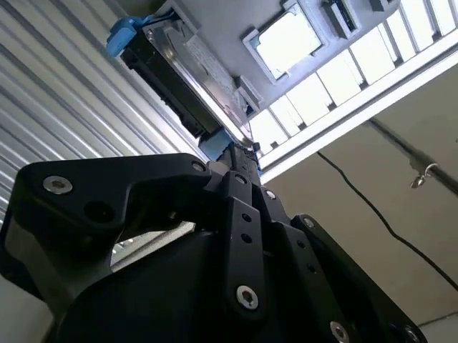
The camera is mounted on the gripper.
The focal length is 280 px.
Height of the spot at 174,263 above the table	0.266m.
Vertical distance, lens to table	0.313m.
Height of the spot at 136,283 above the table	0.274m.
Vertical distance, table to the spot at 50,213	0.265m.
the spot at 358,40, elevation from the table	0.000m.
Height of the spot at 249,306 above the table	0.278m.
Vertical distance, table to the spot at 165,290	0.274m.
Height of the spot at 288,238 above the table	0.249m.
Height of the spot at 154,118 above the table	0.000m.
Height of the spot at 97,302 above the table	0.281m.
